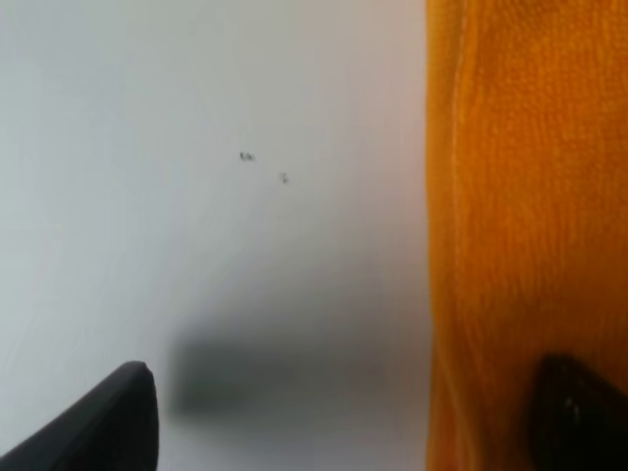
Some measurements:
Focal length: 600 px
So is the towel located at 520,196 further from the camera than 60 mm, would you say? Format: JSON
Answer: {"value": true}
Give the depth of the point at 510,250 relative to the camera. Answer in millimeters. Format: JSON
Answer: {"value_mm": 111}
Give me the direct distance from the point at 387,344 to the towel located at 520,196. Answer in millimeters. Format: JSON
Answer: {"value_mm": 42}
What's the z-distance of the point at 550,360 from the camera (millimeters)? Format: JSON
Answer: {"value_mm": 109}
dist the point at 510,250 to the point at 190,306 (millimeters)? Format: JSON
Answer: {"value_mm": 65}
Depth reading at the point at 411,161 (millimeters)? Format: JSON
Answer: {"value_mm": 120}
What's the camera depth reading for the point at 458,147 (millimeters)? Format: JSON
Answer: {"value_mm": 112}
